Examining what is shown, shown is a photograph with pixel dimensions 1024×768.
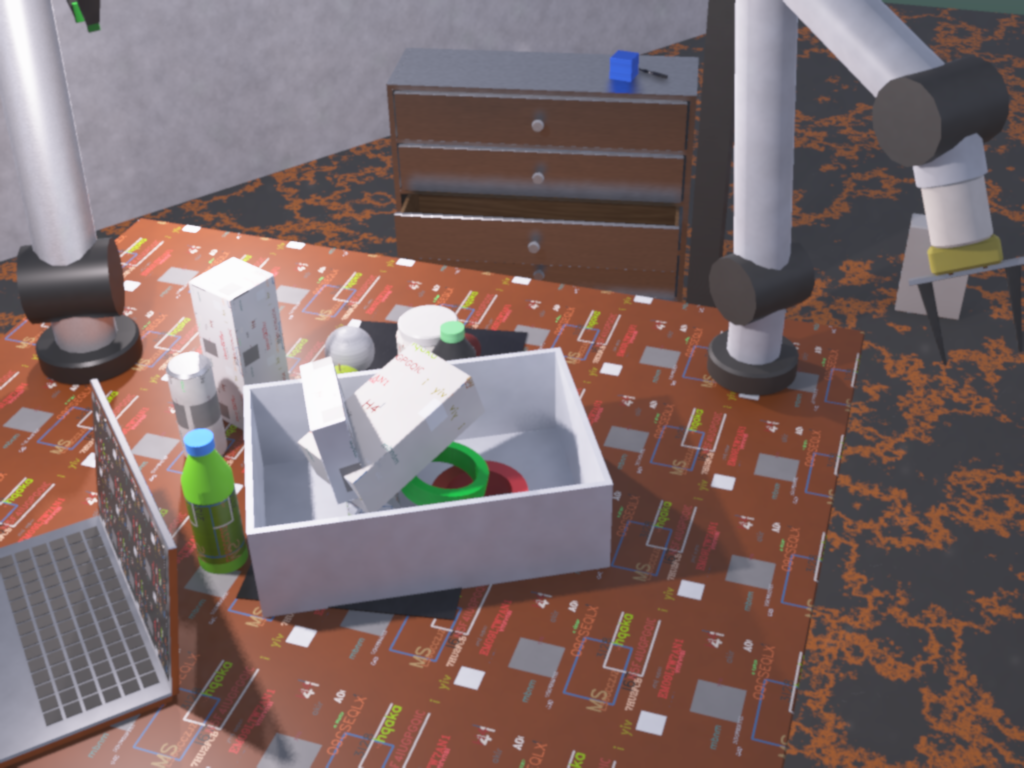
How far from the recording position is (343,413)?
130.5 centimetres

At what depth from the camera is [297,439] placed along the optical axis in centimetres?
152.6

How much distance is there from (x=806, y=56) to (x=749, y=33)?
12.255ft

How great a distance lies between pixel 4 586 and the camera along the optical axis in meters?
1.366

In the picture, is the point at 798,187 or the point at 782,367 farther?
the point at 798,187

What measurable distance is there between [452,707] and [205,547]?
1.106 feet

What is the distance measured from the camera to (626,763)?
117.9 cm

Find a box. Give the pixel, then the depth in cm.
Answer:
(239, 331), 150.5 cm

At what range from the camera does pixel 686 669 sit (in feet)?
4.165

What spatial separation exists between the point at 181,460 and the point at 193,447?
26.7cm

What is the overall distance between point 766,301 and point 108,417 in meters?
0.788

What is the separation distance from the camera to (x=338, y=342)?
5.412ft

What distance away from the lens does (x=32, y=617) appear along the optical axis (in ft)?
4.358

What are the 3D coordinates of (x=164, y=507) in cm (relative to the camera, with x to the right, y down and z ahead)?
(-41.1, 14.6, 148.4)

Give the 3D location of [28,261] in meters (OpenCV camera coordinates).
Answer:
(-0.623, -0.158, 1.619)

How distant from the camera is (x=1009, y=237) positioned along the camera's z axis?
3.758 meters

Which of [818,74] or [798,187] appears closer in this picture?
[798,187]

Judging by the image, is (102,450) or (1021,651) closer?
(102,450)
